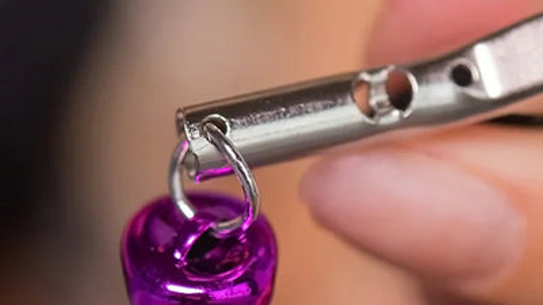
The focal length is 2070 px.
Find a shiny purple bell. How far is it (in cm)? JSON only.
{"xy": [199, 267], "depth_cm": 16.4}
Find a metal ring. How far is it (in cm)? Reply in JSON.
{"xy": [236, 170], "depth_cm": 16.0}
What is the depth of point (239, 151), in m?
0.160
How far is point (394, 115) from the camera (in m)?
0.166
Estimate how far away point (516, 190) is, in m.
0.178
